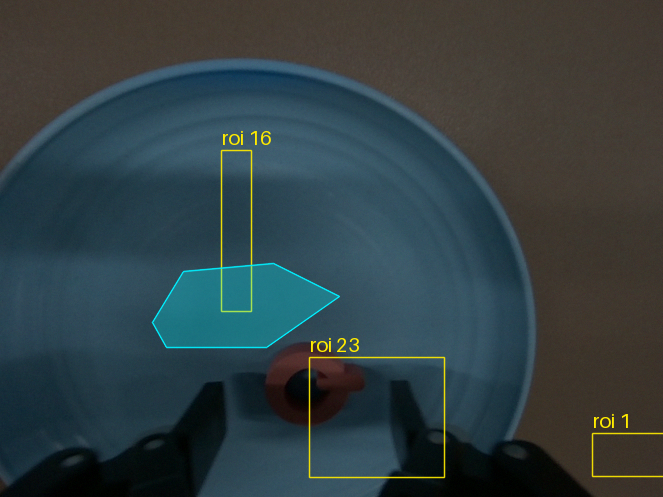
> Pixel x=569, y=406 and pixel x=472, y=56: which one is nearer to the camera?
pixel x=472, y=56
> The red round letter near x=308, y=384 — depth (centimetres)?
15.9
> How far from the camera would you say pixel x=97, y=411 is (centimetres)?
15.7
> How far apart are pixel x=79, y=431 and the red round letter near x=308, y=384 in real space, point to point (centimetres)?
9.1
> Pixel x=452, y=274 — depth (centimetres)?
15.1
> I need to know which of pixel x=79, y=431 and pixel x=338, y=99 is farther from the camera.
pixel x=79, y=431
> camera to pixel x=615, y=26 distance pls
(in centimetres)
14.4
